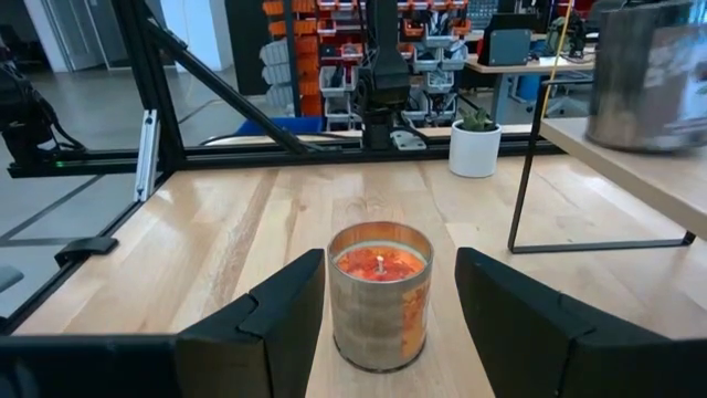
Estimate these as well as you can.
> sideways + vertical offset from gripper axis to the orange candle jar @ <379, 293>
5 millimeters to the right, then 78 millimeters down
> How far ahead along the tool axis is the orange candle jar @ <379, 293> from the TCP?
96 millimeters
